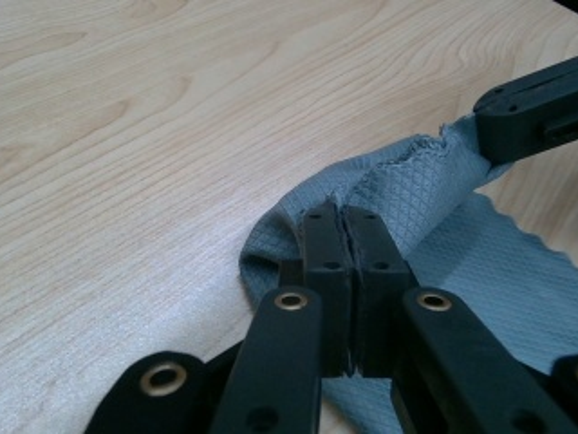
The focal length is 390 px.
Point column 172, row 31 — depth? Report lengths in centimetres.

22.0

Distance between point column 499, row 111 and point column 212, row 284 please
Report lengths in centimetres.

11.8

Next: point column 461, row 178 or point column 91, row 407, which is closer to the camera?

point column 91, row 407

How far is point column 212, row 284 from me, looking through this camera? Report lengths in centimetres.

13.8

